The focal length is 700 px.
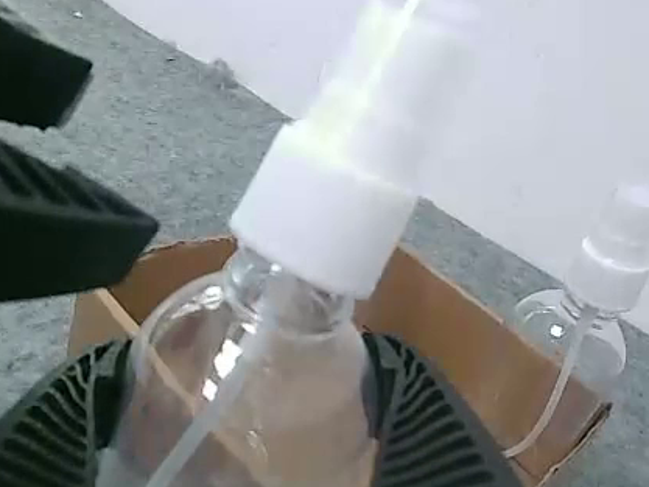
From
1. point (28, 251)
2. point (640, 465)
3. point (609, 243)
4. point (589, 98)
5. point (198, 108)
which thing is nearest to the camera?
point (28, 251)

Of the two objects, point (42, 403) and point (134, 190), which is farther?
point (134, 190)

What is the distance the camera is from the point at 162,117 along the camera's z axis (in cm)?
48.7

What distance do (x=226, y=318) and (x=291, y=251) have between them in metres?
0.019

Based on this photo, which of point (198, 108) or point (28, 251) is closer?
point (28, 251)

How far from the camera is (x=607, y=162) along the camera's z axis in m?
0.445

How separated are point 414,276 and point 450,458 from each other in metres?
0.236

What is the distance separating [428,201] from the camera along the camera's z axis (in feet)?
1.691

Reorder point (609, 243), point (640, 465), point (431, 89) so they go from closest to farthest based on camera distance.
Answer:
1. point (431, 89)
2. point (609, 243)
3. point (640, 465)

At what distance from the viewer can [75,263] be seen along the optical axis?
135 mm

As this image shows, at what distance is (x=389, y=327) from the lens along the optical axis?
34.6 centimetres

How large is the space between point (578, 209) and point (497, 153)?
0.063m

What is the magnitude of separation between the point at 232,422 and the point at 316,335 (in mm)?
18

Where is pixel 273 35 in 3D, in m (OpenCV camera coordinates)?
(-0.041, -0.166, 0.551)

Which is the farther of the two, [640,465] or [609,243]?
[640,465]

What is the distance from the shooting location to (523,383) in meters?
0.305

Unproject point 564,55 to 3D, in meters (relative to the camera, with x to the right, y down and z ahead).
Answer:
(0.147, -0.116, 0.441)

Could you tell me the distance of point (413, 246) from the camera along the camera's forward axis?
0.454 metres

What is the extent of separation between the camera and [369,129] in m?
0.095

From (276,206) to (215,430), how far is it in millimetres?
35

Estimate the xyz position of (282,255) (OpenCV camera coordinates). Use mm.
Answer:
(-6, 2, 99)

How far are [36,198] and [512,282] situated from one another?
37.7 centimetres

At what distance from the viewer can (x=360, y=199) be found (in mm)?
95
